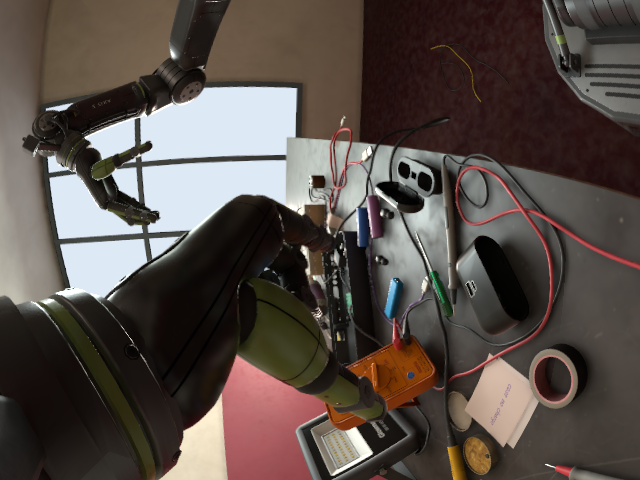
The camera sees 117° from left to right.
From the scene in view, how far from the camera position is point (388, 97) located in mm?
1873

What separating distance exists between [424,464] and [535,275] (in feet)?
1.066

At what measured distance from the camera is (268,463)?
115.9 cm

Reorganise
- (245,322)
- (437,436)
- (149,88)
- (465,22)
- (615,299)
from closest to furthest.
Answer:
(245,322) → (615,299) → (437,436) → (149,88) → (465,22)

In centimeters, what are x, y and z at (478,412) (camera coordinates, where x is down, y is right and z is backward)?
(17.6, 16.2, -25.7)

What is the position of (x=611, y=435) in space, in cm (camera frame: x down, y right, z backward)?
(13.5, 20.1, -11.7)

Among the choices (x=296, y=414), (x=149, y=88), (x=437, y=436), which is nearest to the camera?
(x=437, y=436)

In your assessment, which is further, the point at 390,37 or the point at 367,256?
the point at 390,37

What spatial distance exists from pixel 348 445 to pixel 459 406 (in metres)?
0.198

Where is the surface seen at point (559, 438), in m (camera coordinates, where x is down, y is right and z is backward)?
(0.158, 0.190, -0.161)

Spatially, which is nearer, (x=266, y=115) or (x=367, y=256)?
(x=367, y=256)

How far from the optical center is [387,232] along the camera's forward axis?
45.6 cm

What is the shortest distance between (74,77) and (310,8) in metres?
1.884

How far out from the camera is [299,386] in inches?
4.46

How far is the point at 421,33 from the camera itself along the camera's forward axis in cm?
141.0

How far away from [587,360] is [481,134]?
1223mm

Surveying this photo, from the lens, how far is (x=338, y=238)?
1.963 ft

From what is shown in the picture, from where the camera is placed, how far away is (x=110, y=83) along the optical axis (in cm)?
173.3

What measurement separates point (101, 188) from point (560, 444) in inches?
25.38

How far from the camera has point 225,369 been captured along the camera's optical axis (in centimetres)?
8.2

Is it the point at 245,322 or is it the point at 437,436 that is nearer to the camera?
the point at 245,322

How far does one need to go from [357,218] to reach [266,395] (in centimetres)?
144.3

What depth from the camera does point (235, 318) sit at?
87mm
